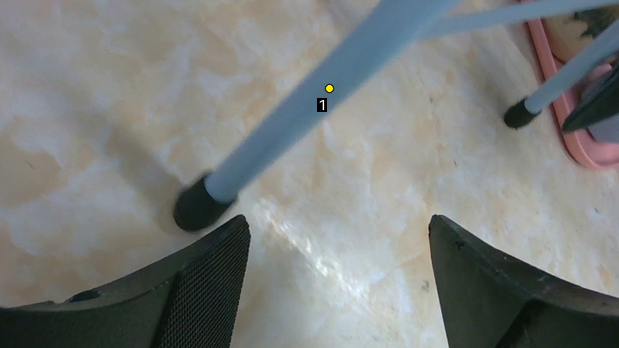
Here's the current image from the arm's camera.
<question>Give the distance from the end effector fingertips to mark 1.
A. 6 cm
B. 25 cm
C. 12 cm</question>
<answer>A. 6 cm</answer>
